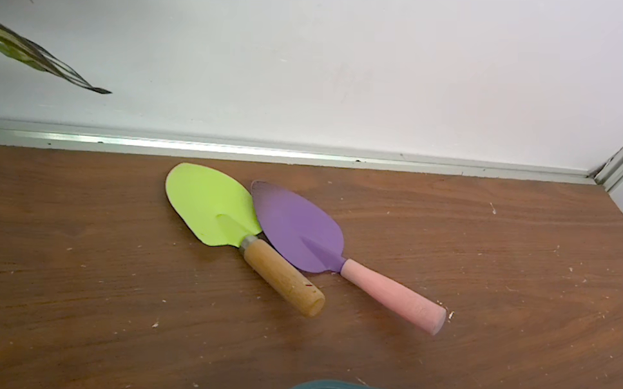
The depth of the point at (564, 40) is 495 millimetres.
Between the point at (69, 275) and the point at (306, 0), the one closer to the camera is the point at (69, 275).
From where the picture was taken, the point at (167, 306) is about 348 millimetres away.
